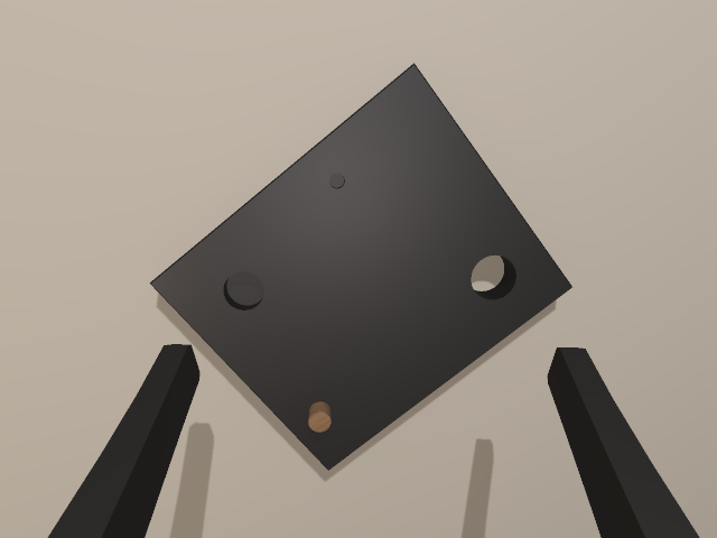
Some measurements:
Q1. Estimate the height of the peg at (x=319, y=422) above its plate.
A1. Approximately 0.7 cm

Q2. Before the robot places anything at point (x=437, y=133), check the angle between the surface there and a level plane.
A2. Approximately 0 deg

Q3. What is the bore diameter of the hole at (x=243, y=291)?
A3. Approximately 1.3 cm

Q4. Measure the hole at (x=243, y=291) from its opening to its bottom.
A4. Approximately 0.6 cm

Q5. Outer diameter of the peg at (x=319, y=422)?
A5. Approximately 0.8 cm

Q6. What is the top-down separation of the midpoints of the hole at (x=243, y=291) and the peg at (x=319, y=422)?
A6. Approximately 5.1 cm

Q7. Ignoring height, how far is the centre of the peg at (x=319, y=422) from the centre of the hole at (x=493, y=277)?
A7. Approximately 7.7 cm

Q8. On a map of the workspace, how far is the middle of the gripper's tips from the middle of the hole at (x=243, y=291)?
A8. Approximately 4.1 cm

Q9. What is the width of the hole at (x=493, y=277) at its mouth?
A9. Approximately 1.6 cm

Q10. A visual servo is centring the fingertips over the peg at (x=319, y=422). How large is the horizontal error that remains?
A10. Approximately 3.7 cm

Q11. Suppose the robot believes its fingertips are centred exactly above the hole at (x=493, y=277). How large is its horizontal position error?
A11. Approximately 4.7 cm

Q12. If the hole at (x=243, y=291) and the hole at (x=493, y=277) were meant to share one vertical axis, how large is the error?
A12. Approximately 8.4 cm

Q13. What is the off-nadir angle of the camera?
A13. Approximately 13 deg

